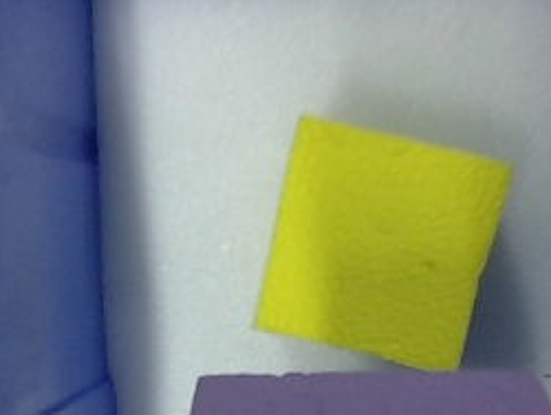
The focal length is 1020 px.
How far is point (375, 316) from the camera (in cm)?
27.8
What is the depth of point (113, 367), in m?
0.35
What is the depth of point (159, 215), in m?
0.34
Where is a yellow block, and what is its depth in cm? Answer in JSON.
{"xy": [389, 219], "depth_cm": 27.6}
